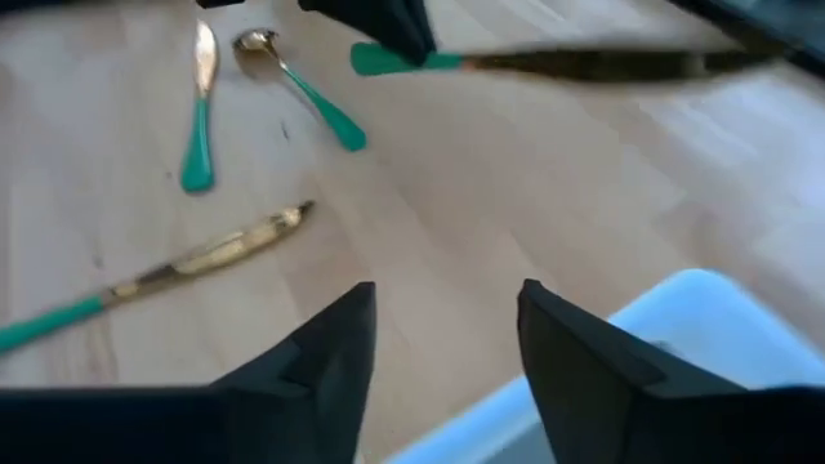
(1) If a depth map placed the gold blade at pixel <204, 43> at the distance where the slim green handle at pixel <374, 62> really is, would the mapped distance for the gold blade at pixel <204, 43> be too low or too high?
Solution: too low
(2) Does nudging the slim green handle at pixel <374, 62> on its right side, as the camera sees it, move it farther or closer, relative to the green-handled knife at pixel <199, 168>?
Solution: closer
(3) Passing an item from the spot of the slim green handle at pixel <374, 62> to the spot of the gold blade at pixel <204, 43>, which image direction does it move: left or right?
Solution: left
